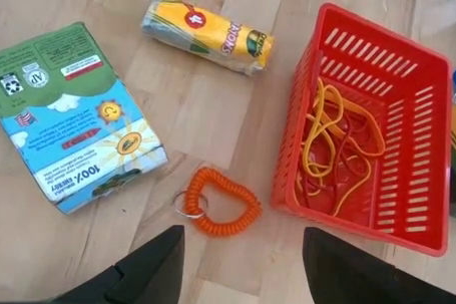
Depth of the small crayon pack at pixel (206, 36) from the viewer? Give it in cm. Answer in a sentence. From the viewpoint of this photo, the small crayon pack at pixel (206, 36) is 23.3 cm away.
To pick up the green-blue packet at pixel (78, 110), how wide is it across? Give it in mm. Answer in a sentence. The width of the green-blue packet at pixel (78, 110) is 72 mm.
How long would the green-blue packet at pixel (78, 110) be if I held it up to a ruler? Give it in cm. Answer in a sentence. At its longest, the green-blue packet at pixel (78, 110) measures roughly 10.3 cm.
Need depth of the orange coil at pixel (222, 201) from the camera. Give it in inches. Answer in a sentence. Measured from the camera, the orange coil at pixel (222, 201) is 9.1 in away.
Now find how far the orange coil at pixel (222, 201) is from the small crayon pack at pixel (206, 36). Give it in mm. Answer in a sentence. A string stretched from the small crayon pack at pixel (206, 36) to the orange coil at pixel (222, 201) would measure 118 mm.
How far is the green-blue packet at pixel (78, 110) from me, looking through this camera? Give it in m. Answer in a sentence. Seen from the camera, the green-blue packet at pixel (78, 110) lies at a depth of 0.194 m.
